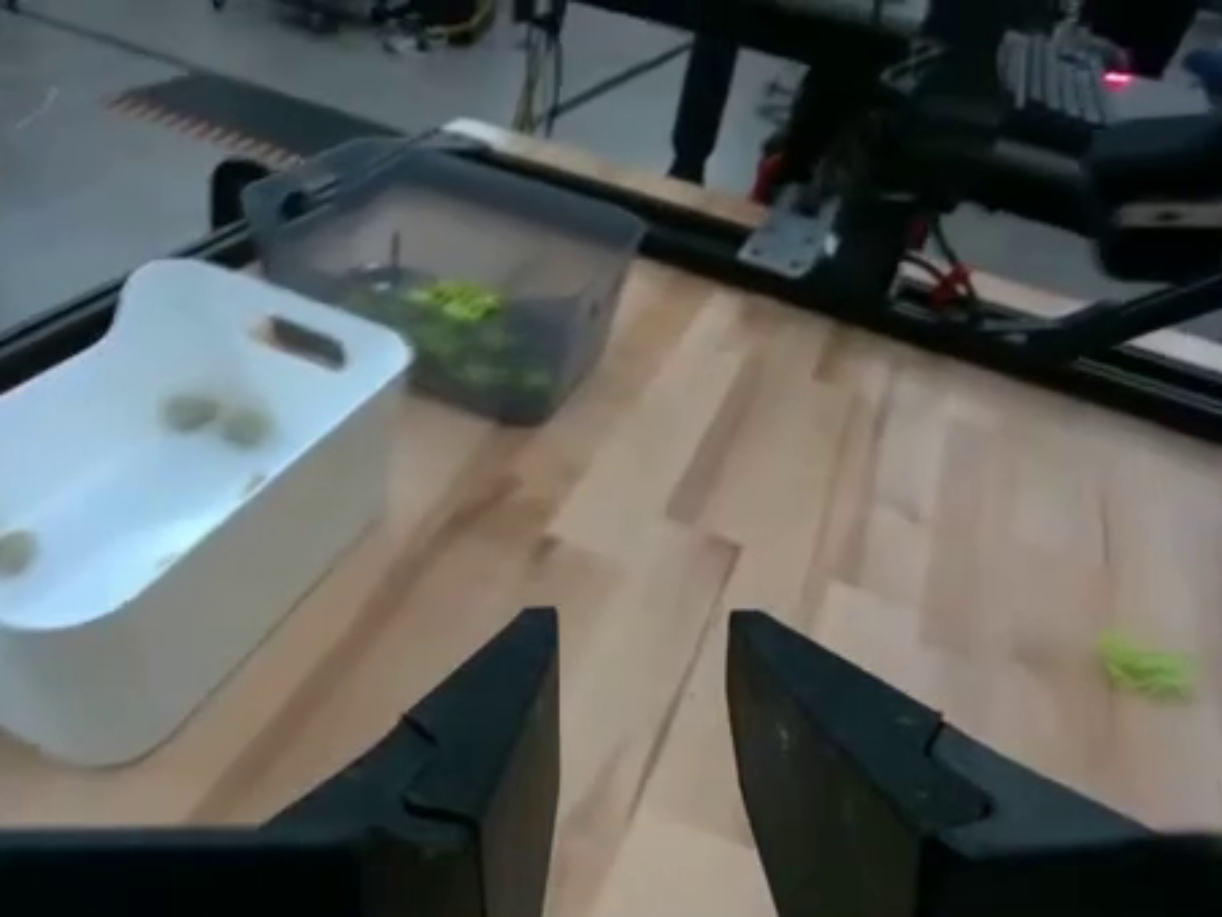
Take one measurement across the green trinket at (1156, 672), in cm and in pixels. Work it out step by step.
Actual size ≈ 4.3 cm
Edge pixels: (1100, 654), (1193, 685)
Size in pixels = √((1193 − 1100)² + (685 − 654)²) = 98 px
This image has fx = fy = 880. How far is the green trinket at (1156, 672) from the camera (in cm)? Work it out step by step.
Distance from the camera = focal length × actual size ÷ size in pixels = 880 × 4.3 ÷ 98 = 38.6 cm
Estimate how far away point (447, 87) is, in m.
3.733
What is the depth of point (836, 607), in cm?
40.6
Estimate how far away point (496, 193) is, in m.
0.573
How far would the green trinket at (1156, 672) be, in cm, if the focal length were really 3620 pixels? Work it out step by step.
Distance from the camera = focal length × actual size ÷ size in pixels = 3620 × 4.3 ÷ 98 = 158.8 cm
